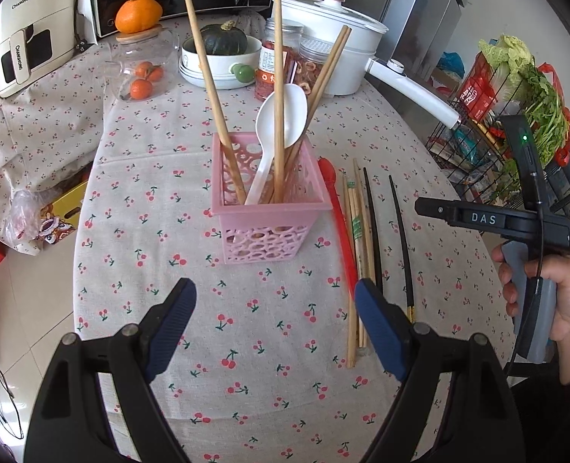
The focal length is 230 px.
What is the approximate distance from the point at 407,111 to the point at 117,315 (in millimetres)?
1474

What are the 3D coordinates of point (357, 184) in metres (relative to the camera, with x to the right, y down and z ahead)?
(0.099, -0.064, 0.304)

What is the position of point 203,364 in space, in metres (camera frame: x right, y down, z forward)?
(-0.069, 0.117, 0.170)

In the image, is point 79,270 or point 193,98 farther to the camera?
point 193,98

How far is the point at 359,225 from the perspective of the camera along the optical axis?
263 millimetres

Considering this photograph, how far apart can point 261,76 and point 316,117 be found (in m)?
0.115

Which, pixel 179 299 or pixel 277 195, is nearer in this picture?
pixel 179 299

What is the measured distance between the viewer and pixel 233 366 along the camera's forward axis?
0.175m

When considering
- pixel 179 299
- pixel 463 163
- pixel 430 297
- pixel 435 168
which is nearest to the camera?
pixel 179 299

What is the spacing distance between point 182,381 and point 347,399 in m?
0.150

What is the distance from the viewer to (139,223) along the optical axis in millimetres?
217

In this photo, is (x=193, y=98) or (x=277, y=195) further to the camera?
(x=193, y=98)

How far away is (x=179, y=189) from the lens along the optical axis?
0.245 meters

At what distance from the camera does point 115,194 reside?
221mm

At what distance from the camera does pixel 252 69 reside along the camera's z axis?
0.947 ft

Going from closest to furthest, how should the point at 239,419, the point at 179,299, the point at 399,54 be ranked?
the point at 179,299
the point at 239,419
the point at 399,54

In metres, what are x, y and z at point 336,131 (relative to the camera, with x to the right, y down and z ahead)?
(0.087, -0.163, 0.353)

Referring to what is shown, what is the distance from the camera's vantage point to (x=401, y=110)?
3.504ft

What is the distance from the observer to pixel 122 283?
7.26 inches

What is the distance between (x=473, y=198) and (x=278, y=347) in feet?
1.829

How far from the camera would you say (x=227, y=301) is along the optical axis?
203mm

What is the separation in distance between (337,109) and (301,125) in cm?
28.6

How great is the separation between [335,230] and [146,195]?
0.221m
